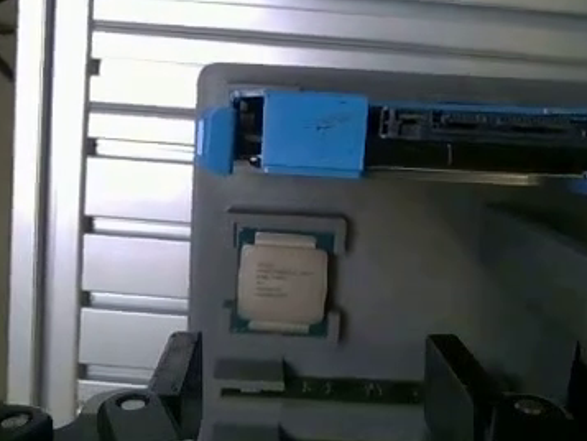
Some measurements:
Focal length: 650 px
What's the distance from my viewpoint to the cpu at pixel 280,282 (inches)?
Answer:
It's 12.1 in away.
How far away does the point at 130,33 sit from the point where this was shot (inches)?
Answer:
That's 11.9 in.
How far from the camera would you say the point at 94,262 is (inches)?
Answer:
About 12.7 in.
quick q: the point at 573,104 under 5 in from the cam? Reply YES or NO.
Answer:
NO
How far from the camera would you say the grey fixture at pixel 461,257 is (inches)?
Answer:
Close to 12.8 in.
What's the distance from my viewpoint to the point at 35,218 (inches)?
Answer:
I'd say 12.4 in.
